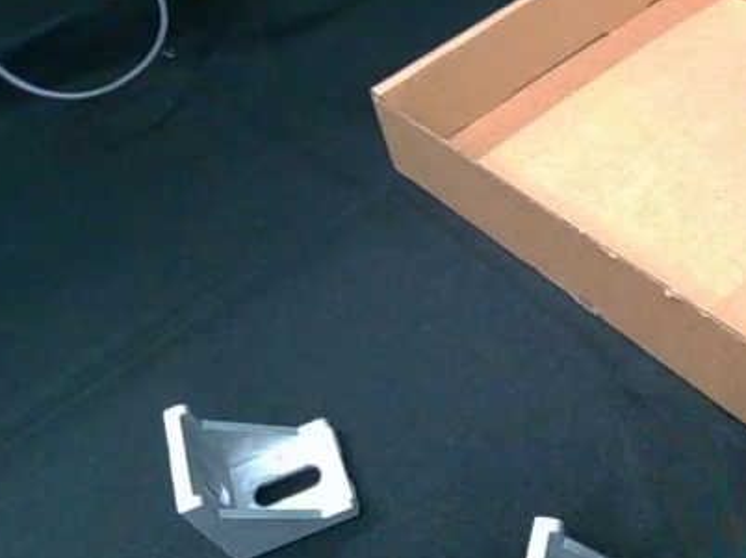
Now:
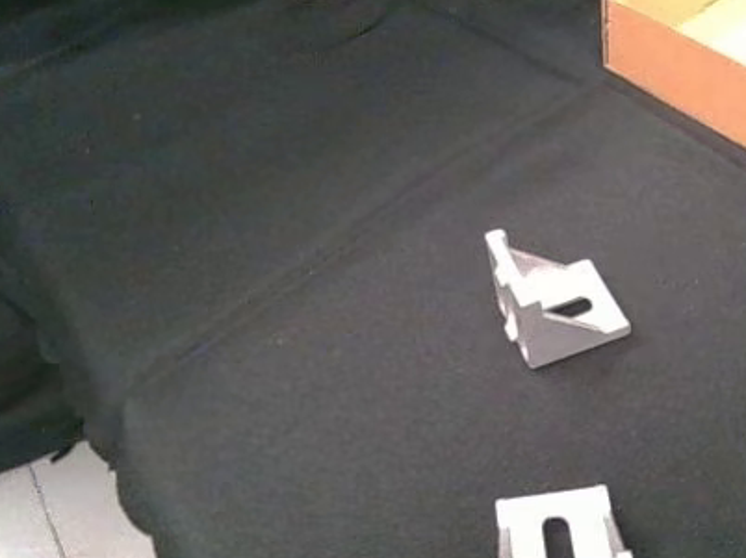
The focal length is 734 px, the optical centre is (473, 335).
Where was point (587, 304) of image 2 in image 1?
[315, 475]
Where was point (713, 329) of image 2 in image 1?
[458, 505]
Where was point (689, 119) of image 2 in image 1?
[475, 231]
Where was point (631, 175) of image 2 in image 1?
[400, 302]
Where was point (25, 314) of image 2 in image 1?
out of view
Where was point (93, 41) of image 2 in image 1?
out of view
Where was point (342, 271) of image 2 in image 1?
[60, 430]
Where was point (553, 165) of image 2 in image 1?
[318, 291]
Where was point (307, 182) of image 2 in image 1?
[48, 315]
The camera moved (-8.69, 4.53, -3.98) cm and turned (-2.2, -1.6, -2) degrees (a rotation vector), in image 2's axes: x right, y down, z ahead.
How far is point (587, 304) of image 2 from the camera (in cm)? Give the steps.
In image 1: (315, 475)
Lens distortion: small
With the camera's turn undone = (315, 475) rotated by (2.2, 1.6, 2) degrees = (333, 440)
Disparity in x = 333 - 587 = -254 px
Pixels from centre = 333 - 473 = -140 px
Depth = (focal length · move right - pixels from centre · move ahead) / disparity = (734 · (-8.69) - (-140) · (-3.98)) / (-254) = (-6378.46 - 557.2) / (-254) = -6935.66 / (-254) = 27.3 cm
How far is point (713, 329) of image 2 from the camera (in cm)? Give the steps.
In image 1: (458, 505)
Lens distortion: small
With the camera's turn undone = (458, 505) rotated by (2.2, 1.6, 2) degrees = (473, 475)
Disparity in x = 473 - 713 = -240 px
Pixels from centre = 473 - 473 = 0 px
Depth = (focal length · move right - pixels from centre · move ahead) / disparity = (734 · (-8.69) - 0 · (-3.98)) / (-240) = (-6378.46 - 0) / (-240) = -6378.46 / (-240) = 26.6 cm
